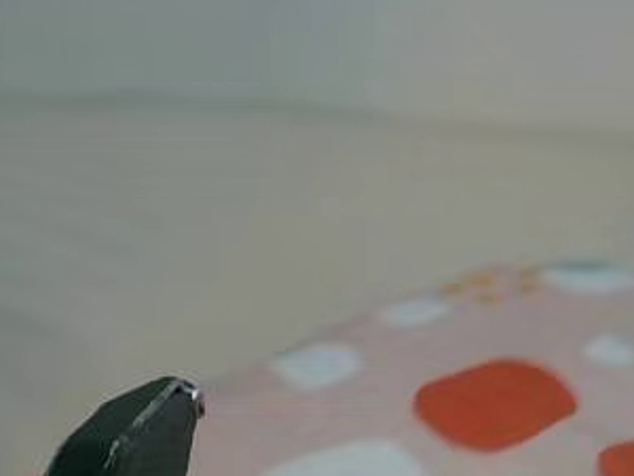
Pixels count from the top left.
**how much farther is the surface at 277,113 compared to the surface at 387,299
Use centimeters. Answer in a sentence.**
It's 21 cm farther away.

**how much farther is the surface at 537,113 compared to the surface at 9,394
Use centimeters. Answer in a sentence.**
It's 37 cm farther away.

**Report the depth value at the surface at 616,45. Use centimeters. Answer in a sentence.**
It's 85 cm away.

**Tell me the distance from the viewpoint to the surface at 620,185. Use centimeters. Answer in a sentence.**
I'd estimate 85 cm.

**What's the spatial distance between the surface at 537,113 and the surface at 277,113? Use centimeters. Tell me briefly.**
Just about 27 cm.

